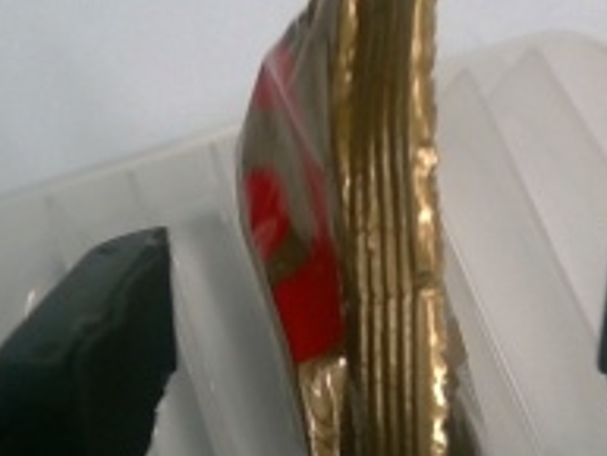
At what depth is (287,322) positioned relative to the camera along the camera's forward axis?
0.083m

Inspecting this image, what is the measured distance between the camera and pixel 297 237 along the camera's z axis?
0.086 meters

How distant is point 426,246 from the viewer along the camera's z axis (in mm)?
61

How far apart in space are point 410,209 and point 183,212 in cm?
19.6

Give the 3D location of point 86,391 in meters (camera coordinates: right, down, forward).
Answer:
(-0.022, 0.016, 0.069)

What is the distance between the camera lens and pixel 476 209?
0.264 metres

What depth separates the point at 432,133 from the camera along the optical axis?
0.062 m

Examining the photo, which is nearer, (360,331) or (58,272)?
(360,331)

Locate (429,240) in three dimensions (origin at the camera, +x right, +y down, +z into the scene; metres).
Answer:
(0.011, 0.001, 0.061)

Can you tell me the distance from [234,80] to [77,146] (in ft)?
0.213

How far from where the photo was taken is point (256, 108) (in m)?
0.099

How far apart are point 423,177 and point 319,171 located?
1.6 cm

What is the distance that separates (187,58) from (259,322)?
109 mm

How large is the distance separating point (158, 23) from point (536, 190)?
0.538 ft

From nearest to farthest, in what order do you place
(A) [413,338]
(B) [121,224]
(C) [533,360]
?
(A) [413,338], (B) [121,224], (C) [533,360]

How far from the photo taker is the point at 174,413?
234mm

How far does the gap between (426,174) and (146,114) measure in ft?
0.720

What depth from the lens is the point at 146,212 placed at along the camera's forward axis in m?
0.232

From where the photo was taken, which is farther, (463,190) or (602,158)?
(463,190)

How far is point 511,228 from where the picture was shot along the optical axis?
26.3 cm

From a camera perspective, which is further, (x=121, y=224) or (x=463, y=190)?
(x=463, y=190)

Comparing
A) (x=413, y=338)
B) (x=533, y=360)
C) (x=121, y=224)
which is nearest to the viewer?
(x=413, y=338)

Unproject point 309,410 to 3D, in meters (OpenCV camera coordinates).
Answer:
(0.001, 0.020, 0.077)
